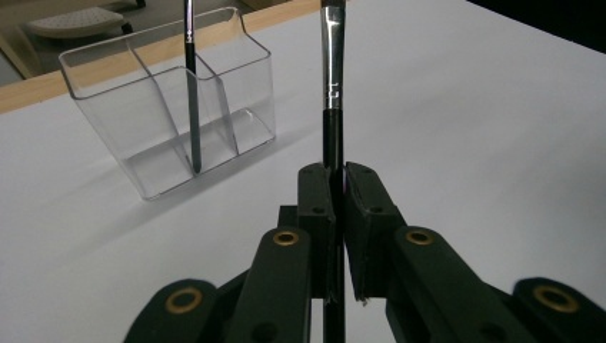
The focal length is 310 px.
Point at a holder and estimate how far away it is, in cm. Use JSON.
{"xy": [142, 103], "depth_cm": 19.2}
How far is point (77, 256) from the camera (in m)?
0.218
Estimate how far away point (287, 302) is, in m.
0.053
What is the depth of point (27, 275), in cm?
20.9
